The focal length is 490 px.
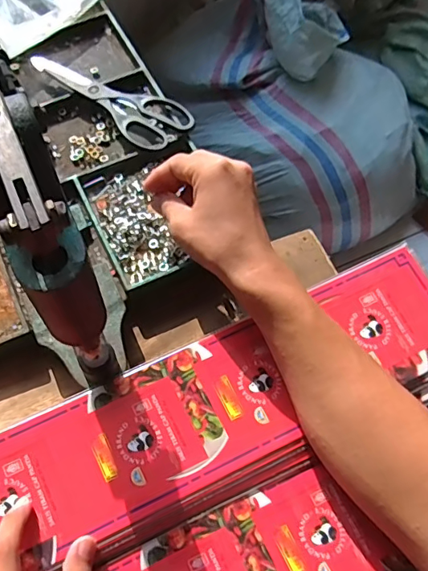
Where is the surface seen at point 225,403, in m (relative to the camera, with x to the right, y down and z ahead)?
(0.009, 0.098, 0.402)

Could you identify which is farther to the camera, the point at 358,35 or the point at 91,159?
the point at 358,35

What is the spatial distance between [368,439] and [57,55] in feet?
1.856

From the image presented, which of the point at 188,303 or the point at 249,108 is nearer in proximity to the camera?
the point at 188,303

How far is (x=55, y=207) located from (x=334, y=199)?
104.8cm

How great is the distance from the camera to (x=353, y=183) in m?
1.190

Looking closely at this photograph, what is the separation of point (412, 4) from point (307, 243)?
4.040 ft

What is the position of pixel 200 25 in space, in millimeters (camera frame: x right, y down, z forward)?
(-41, -631, 1288)

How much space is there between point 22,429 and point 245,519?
0.190 meters

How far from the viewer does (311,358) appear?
0.366m

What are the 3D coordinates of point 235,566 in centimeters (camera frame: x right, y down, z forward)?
(1.7, 21.5, 36.2)

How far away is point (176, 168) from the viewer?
41.9 centimetres

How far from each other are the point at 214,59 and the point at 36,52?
681mm

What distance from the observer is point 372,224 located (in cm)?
128.5

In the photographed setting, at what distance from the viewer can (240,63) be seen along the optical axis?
1198 mm

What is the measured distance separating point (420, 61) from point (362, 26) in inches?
7.72

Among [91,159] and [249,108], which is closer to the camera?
[91,159]

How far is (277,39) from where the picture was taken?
3.800 ft

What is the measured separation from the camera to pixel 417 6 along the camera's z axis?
57.23 inches

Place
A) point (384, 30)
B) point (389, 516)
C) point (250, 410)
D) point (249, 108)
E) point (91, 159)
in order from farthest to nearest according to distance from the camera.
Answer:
point (384, 30)
point (249, 108)
point (91, 159)
point (250, 410)
point (389, 516)

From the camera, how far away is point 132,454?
14.74 inches

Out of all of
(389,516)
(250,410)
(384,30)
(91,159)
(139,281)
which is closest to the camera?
(389,516)

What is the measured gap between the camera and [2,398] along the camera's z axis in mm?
423
